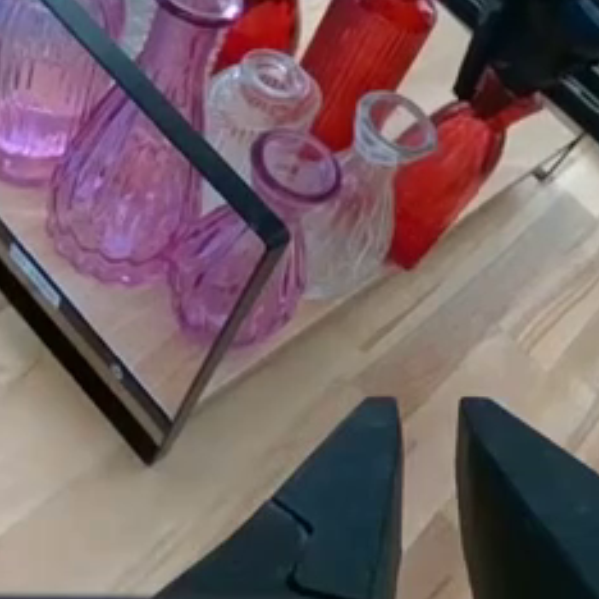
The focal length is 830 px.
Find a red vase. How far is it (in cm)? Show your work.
Pixel: (364, 49)
Opposite edges: (323, 20), (409, 66)
Size in the image = √((409 − 323)² + (66 − 20)²) = 98 px
Real size ≈ 4.9 cm
Depth = focal length × real size / size in the image = 830 × 4.9 / 98 = 41.5 cm
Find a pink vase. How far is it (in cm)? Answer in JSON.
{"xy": [295, 167], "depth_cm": 31.7}
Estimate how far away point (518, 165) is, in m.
0.57
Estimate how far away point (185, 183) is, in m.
0.35
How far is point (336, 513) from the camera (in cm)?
7.2
